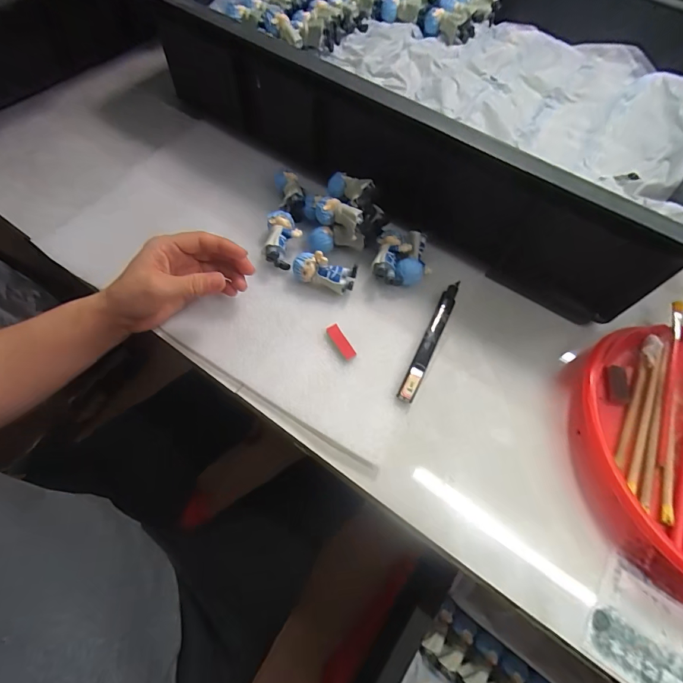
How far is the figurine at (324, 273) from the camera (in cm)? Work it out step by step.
Opposite edges: (293, 261), (355, 281)
Actual size ≈ 6.4 cm
Size in the image = √((355 − 293)² + (281 − 261)²) = 65 px
Focal length ≈ 380 px
Depth = focal length × actual size / size in the image = 380 × 6.4 / 65 = 37.4 cm
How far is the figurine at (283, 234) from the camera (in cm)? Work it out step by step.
Opposite edges: (282, 210), (282, 270)
Actual size ≈ 6.2 cm
Size in the image = 270 − 210 = 60 px
Depth = focal length × actual size / size in the image = 380 × 6.2 / 60 = 39.3 cm
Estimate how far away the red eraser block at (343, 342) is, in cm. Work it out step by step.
Opposite edges: (329, 325), (352, 359)
Actual size ≈ 3.8 cm
Size in the image = √((352 − 329)² + (359 − 325)²) = 41 px
Depth = focal length × actual size / size in the image = 380 × 3.8 / 41 = 35.2 cm
